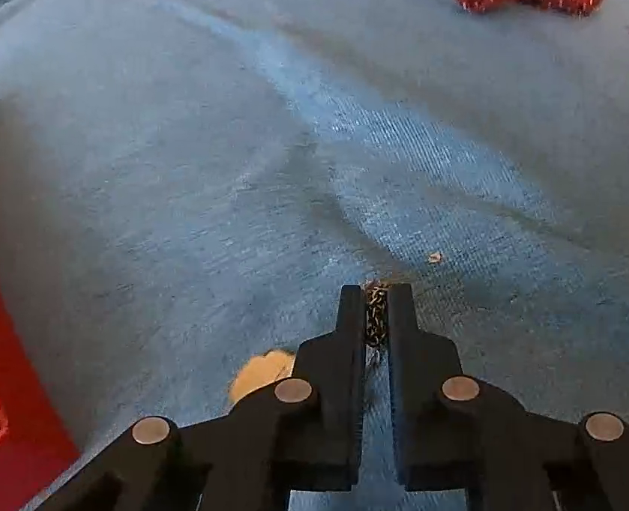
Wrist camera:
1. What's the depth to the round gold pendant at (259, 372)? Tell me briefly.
From the lens, the round gold pendant at (259, 372) is about 13.0 cm away.
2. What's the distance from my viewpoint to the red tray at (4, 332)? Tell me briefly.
From the lens, the red tray at (4, 332) is about 13.6 cm away.
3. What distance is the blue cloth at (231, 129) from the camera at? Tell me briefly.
The camera sees the blue cloth at (231, 129) at a depth of 18.4 cm.
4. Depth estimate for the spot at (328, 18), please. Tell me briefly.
Relative to the camera, the spot at (328, 18) sits at a depth of 21.8 cm.
